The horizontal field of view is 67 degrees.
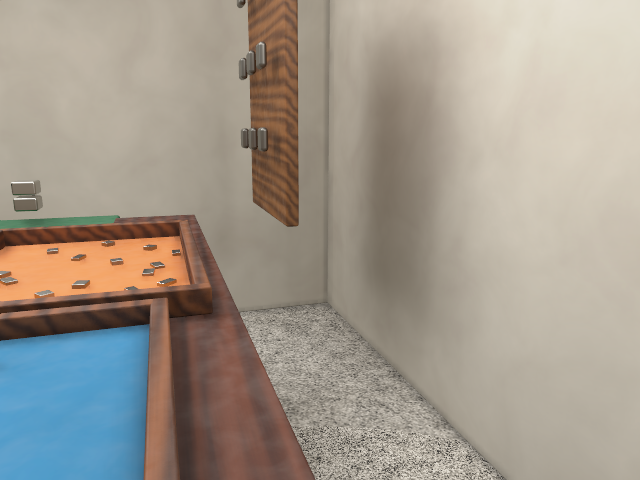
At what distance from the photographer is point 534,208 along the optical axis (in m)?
1.387

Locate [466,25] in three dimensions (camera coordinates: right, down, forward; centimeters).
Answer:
(49.7, -72.8, 163.1)

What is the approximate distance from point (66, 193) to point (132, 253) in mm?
1547

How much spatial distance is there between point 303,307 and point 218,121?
1285mm

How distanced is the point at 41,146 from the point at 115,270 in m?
1.747

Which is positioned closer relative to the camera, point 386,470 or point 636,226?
point 636,226

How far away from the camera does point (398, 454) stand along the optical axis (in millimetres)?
1718

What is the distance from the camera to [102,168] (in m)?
2.644

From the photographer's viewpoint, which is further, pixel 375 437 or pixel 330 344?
pixel 330 344

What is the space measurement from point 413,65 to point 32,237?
1533 millimetres

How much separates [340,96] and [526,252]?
1.678 meters

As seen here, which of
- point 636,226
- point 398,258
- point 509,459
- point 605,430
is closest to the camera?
point 636,226

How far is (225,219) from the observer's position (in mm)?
2915

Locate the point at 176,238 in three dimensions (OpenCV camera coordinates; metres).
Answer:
(-0.462, -0.005, 1.549)

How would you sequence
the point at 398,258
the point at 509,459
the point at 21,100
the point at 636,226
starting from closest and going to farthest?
1. the point at 636,226
2. the point at 509,459
3. the point at 398,258
4. the point at 21,100

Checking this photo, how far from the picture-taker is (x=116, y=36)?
2.535 metres

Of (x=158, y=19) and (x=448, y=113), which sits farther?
(x=158, y=19)

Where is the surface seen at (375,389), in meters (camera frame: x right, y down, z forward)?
(0.249, 0.670, 2.154)

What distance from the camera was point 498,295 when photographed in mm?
1563

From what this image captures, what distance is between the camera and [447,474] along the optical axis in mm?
1618

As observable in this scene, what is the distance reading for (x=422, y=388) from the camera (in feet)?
6.825

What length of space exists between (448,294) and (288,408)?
2.659 ft

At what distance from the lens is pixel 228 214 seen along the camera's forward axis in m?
2.915
